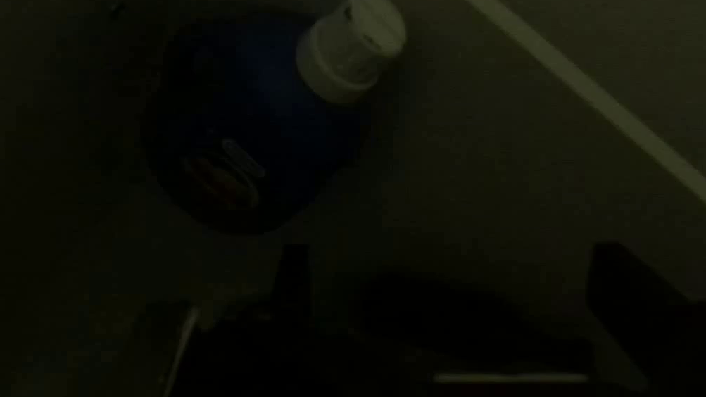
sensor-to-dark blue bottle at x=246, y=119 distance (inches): 6
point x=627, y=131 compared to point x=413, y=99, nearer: point x=627, y=131
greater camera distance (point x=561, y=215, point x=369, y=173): point x=369, y=173
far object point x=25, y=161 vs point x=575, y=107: point x=25, y=161
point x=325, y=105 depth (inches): 6
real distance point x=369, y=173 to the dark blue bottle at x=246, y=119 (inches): 2
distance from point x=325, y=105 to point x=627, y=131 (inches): 3
